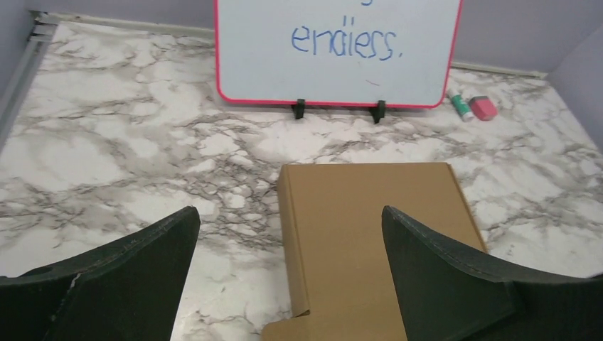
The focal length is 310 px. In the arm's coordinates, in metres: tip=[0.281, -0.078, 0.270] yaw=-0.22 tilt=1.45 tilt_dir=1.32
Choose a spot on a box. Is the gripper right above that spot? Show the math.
Box: at (333, 195)
Going straight down, the gripper lands at: (244, 308)
Gap right in the image ≈ 0.095 m
Gap up in the image ≈ 0.126 m
Image right, in the arm's axes = (cos(yaw), sin(yaw)) = (cos(-0.22), sin(-0.22)) = (0.976, -0.218)
Image up, in the arm's axes = (-sin(yaw), cos(yaw)) = (0.218, 0.976)
Move = gap right × image right + gap up × image up = 0.095 × (0.976, -0.218) + 0.126 × (0.218, 0.976) = (0.120, 0.102) m
New position = tip + move = (0.281, -0.078) + (0.120, 0.102) = (0.401, 0.024) m
Length of the move = √(0.120² + 0.102²) = 0.157 m
Lined up (within 0.02 m)? 0.157 ≥ 0.02, so no
